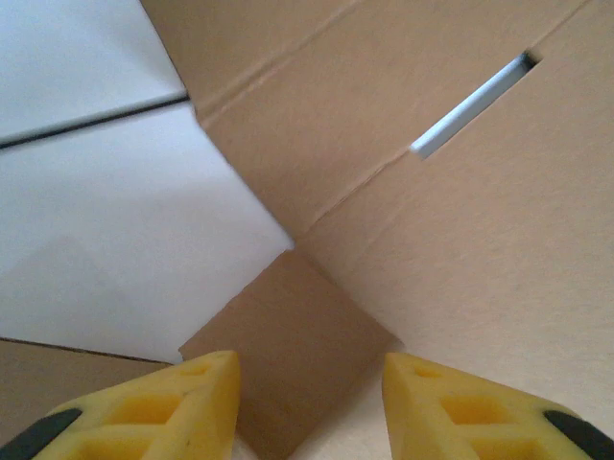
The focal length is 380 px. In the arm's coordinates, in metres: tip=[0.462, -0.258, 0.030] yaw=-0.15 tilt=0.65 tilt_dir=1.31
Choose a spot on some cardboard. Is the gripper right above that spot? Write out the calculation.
Cardboard: at (303, 340)
Spot straight below the gripper: (309, 367)
Error right in the image ≈ -0.002 m
Error up in the image ≈ 0.006 m
Image right, in the arm's axes = (cos(yaw), sin(yaw)) = (cos(-0.15), sin(-0.15)) = (0.989, -0.149)
Image up, in the arm's axes = (-sin(yaw), cos(yaw)) = (0.149, 0.989)
Move = error right * image right + error up * image up = -0.002 * (0.989, -0.149) + 0.006 * (0.149, 0.989) = (-0.001, 0.006) m
Target = tip + move = (0.462, -0.258) + (-0.001, 0.006) = (0.461, -0.252) m
Length of the move = sqrt((-0.001)^2 + 0.006^2) = 0.006 m
Lined up (within 0.02 m)? 0.006 < 0.02, so yes
